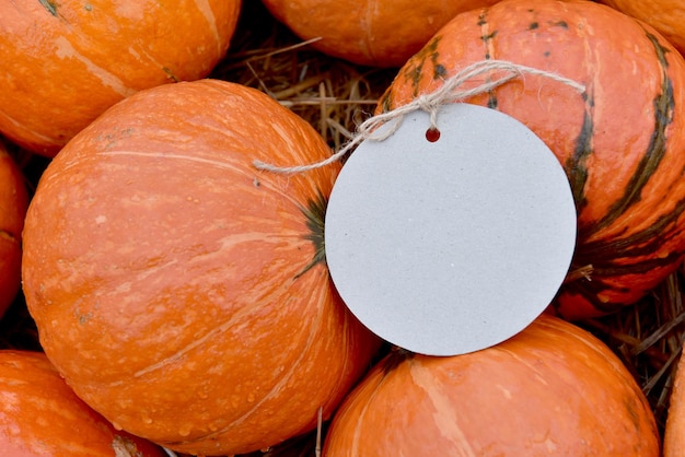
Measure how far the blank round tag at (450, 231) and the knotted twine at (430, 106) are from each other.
50 mm
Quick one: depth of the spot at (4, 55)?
515 mm
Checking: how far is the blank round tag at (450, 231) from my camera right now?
462 mm
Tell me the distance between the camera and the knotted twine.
463 mm
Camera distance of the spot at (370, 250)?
467 mm
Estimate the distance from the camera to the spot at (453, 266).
462 mm
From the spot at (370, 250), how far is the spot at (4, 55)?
188 mm
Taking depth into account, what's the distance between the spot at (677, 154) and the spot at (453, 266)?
105 mm
